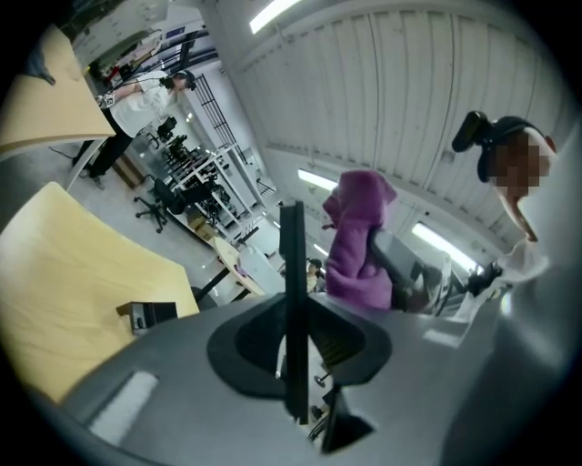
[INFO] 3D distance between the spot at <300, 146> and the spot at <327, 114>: 0.95 m.
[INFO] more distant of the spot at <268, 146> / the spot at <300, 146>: The spot at <268, 146>.
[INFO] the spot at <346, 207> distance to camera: 0.13 m.
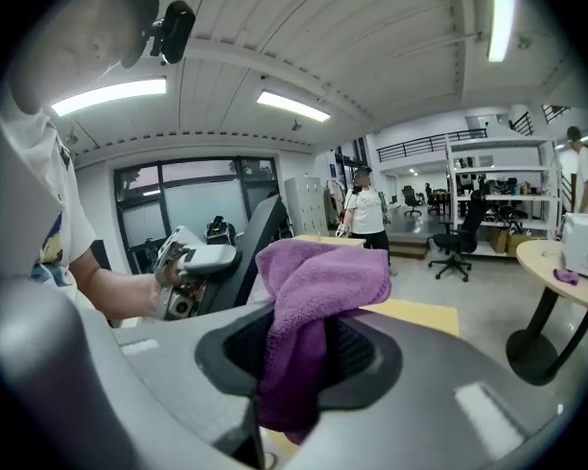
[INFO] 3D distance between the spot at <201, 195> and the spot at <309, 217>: 2.37 m.
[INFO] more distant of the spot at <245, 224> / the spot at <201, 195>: The spot at <245, 224>.
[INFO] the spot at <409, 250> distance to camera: 2.20 m.
